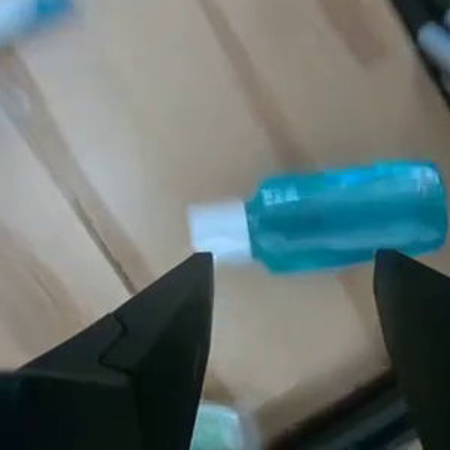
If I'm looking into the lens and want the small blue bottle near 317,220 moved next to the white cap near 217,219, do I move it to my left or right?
right
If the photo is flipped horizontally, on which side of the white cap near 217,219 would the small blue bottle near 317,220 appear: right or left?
left
